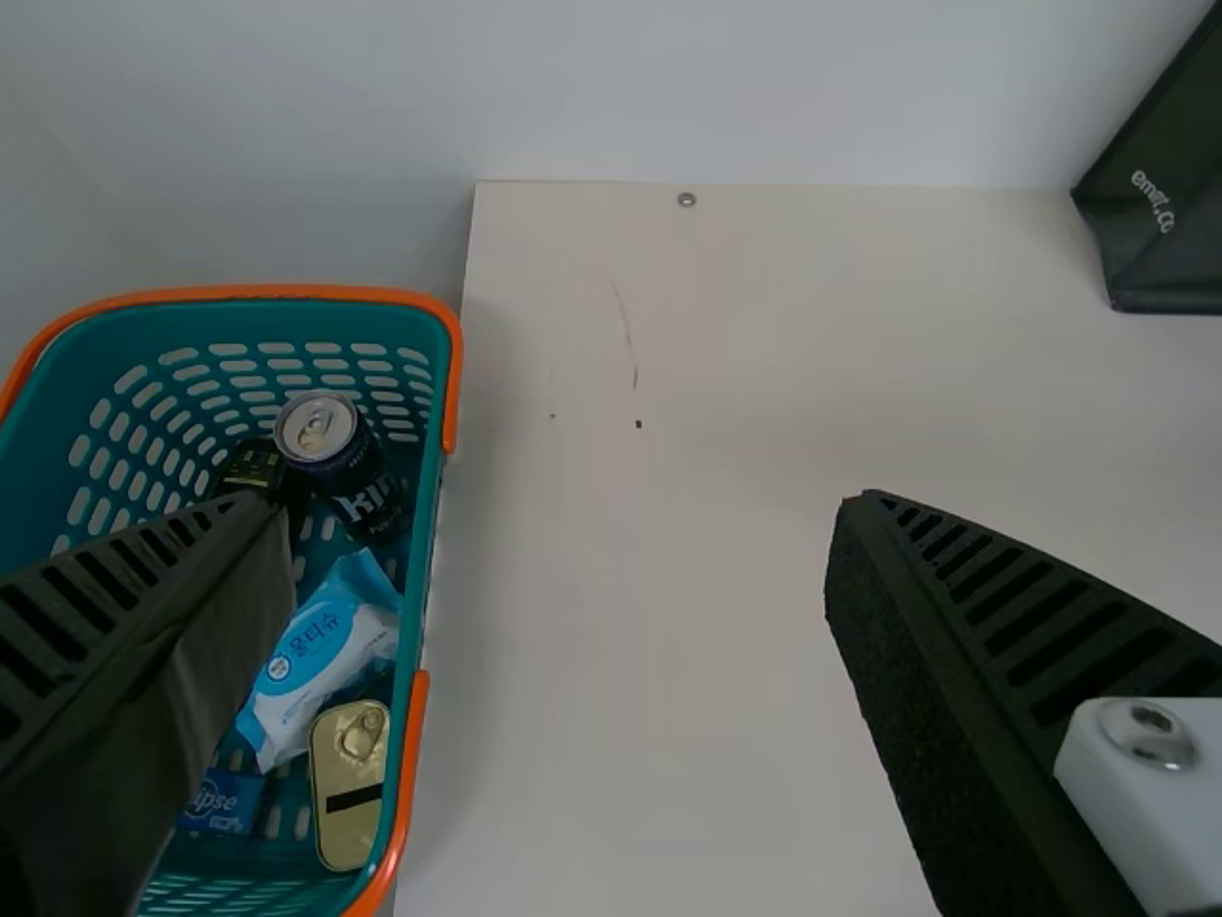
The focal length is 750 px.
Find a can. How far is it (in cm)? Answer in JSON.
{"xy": [325, 438], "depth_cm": 48.4}
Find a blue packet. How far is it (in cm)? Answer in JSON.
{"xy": [337, 644], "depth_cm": 51.7}
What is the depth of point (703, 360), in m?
0.53
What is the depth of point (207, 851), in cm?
49.4
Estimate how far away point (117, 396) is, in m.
0.51
